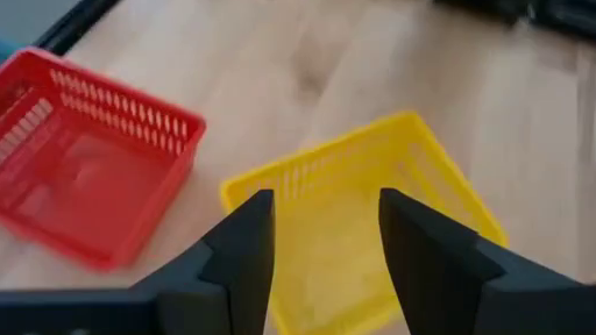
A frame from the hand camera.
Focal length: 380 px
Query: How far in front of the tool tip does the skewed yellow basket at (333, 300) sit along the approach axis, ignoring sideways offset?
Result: About 108 millimeters
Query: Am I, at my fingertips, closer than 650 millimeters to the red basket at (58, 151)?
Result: Yes
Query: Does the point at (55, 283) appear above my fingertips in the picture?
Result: No
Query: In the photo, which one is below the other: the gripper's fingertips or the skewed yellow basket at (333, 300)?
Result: The skewed yellow basket at (333, 300)
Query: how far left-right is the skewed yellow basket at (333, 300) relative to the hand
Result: 15 millimeters right
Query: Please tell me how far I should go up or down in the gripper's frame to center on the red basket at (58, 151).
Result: 50 millimeters down
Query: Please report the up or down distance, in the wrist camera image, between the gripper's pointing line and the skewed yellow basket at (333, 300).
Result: 131 millimeters down
